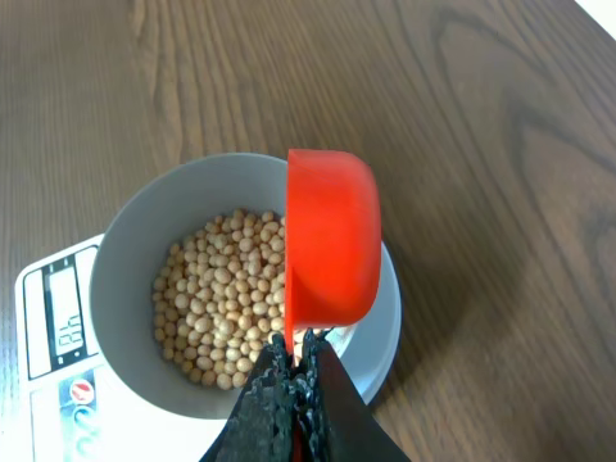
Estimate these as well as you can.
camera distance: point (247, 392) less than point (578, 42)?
yes
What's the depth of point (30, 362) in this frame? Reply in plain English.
The depth is 23.0 cm.
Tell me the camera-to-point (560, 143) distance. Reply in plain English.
Point (560, 143) sits about 29.4 cm away.
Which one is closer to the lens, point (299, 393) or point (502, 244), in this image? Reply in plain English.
Point (299, 393), it seems.
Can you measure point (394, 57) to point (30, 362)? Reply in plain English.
It comes to 33.0 cm.
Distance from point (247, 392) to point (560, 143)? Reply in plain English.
roughly 29.8 cm
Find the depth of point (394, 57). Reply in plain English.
It's about 33.4 cm away.
